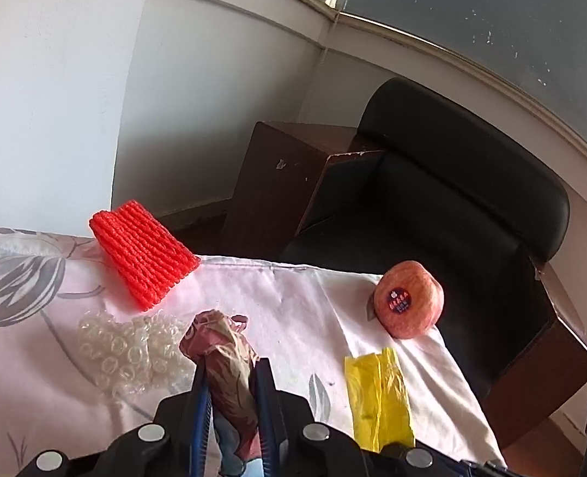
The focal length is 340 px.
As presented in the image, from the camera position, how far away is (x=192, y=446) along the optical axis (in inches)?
2.68

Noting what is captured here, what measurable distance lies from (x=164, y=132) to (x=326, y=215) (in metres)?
0.531

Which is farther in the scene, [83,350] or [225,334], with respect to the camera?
[83,350]

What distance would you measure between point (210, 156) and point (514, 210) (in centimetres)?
104.5

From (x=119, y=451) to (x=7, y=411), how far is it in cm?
16.0

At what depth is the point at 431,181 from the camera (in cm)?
99.6

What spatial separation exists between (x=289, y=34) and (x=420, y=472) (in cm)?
132.5

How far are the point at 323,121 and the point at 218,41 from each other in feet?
2.155

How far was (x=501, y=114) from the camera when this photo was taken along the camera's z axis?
1.017m

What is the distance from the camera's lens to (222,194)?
1.350 metres

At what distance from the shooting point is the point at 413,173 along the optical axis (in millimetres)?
1010

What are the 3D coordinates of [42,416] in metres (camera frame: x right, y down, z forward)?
(-0.151, 0.106, 0.142)

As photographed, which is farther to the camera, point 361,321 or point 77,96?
point 77,96

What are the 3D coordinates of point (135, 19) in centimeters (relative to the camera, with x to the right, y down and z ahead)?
(-23.9, -38.3, 43.5)

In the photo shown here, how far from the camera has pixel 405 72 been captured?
1.148 meters

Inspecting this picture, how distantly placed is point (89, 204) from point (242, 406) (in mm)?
614

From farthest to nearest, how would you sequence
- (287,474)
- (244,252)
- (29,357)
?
(244,252) → (29,357) → (287,474)

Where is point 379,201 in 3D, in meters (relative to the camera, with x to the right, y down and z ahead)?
(0.272, -0.119, 1.041)

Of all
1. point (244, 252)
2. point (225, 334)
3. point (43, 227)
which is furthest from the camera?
point (244, 252)

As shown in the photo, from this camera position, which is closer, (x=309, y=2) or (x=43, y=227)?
(x=43, y=227)

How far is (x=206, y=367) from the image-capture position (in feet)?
0.343

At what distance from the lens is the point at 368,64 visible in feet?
4.015

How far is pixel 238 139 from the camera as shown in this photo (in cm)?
124.3
